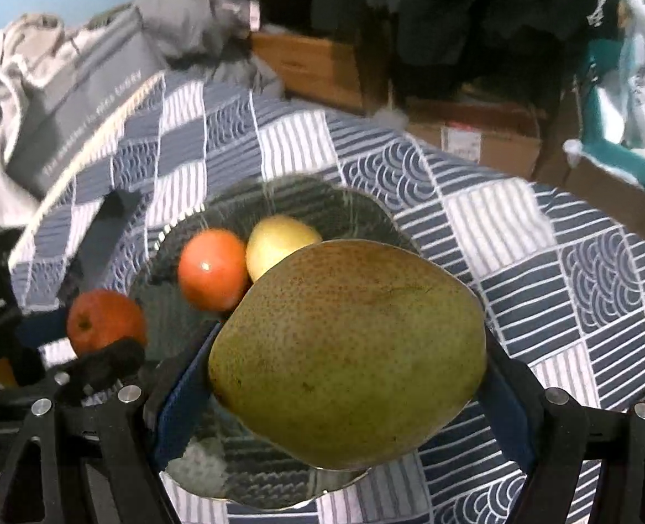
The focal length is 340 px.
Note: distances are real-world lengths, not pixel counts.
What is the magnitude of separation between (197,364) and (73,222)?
0.417 metres

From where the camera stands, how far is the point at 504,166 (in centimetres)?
55.8

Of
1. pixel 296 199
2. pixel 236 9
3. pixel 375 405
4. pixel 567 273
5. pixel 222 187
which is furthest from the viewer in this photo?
pixel 236 9

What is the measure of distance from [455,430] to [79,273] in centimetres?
40.5

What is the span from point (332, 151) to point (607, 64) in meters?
0.456

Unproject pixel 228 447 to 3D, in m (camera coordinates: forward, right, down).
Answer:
(0.229, -0.074, 0.144)

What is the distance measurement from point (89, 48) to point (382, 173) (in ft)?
1.581

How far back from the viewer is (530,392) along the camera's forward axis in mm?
73

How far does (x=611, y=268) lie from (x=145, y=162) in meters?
0.516

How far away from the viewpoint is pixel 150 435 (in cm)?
6.8

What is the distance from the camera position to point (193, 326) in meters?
0.284

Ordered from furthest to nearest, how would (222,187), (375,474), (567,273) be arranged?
1. (222,187)
2. (567,273)
3. (375,474)

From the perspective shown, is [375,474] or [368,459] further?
[375,474]

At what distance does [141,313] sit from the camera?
6.34 inches

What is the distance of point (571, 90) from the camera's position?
0.368m

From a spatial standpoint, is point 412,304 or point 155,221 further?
point 155,221

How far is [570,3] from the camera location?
0.862 ft

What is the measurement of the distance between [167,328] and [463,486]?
271mm

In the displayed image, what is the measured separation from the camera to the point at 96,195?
0.379m

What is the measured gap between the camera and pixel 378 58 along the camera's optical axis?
2.238 feet

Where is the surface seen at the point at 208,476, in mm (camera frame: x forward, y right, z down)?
(208, -87, 161)

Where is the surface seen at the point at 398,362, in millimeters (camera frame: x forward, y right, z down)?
(79, 18, 25)

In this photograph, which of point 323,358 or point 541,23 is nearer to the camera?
point 323,358
